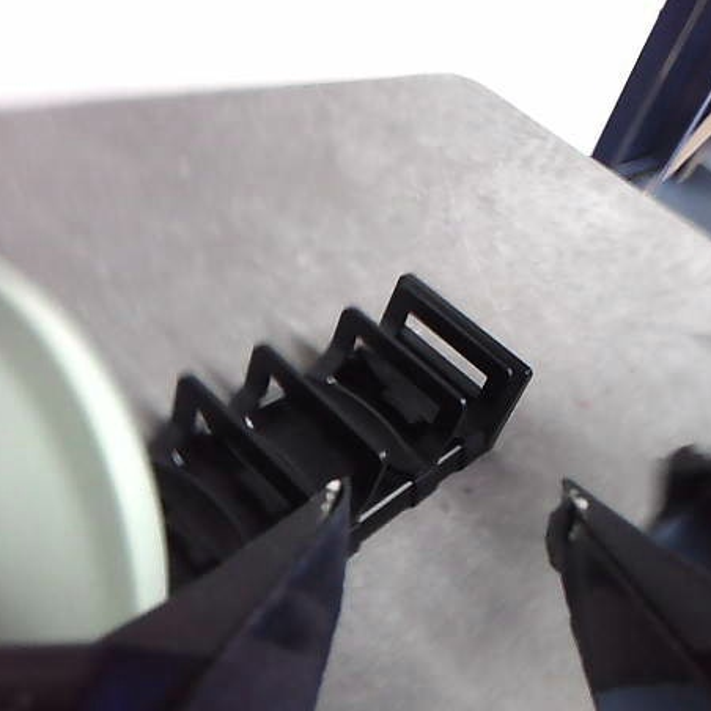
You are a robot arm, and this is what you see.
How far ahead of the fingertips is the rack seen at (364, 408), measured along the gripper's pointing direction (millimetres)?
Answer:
321 millimetres
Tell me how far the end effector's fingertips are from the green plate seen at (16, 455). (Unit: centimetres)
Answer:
21.1 centimetres
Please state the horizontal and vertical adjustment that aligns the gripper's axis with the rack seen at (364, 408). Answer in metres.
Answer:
left by 0.060 metres, then down by 0.121 metres
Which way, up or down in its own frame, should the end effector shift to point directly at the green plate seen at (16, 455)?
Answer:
down
